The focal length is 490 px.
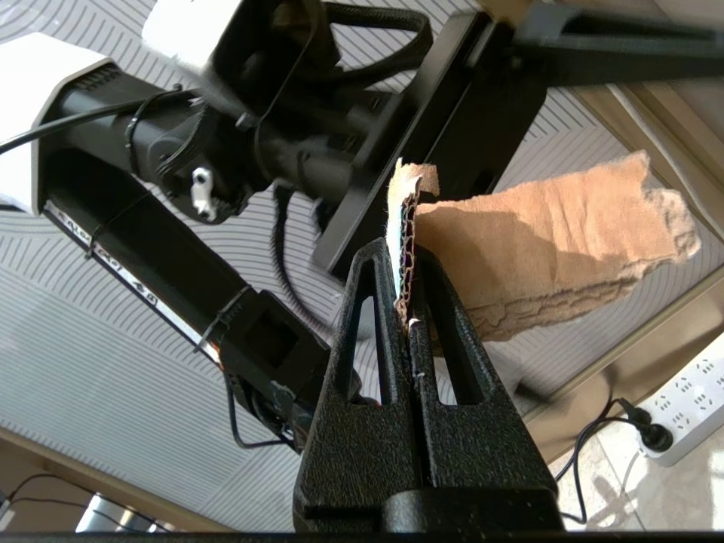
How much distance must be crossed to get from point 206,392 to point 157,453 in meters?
0.213

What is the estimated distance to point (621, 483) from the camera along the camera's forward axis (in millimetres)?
797

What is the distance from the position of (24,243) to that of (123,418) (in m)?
0.379

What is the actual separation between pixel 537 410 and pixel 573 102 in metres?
0.537

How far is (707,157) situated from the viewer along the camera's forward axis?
1.955 ft

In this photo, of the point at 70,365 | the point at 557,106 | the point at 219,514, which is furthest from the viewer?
the point at 219,514

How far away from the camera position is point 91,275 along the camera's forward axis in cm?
77.5

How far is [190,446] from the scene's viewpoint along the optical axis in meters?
0.970

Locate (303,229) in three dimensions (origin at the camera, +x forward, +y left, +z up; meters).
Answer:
(0.721, 0.084, 0.062)

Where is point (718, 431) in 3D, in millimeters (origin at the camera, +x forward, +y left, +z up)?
(722, -523, -234)

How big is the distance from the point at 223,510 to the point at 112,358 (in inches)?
17.45

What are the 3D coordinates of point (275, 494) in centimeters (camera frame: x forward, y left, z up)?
(103.5, 18.0, -46.8)

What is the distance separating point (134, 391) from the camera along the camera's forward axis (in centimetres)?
90.0

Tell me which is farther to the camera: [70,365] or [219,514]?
[219,514]

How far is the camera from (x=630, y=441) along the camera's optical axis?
2.687 feet

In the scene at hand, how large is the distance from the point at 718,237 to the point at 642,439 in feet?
1.059

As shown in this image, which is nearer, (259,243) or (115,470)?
(259,243)

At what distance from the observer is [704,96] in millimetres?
536

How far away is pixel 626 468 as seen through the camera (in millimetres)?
804

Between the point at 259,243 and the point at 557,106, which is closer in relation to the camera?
the point at 557,106

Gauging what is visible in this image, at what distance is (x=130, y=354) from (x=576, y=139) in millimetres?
782

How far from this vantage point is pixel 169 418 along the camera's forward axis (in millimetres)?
932

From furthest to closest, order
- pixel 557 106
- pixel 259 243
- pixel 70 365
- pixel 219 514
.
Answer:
1. pixel 219 514
2. pixel 70 365
3. pixel 259 243
4. pixel 557 106
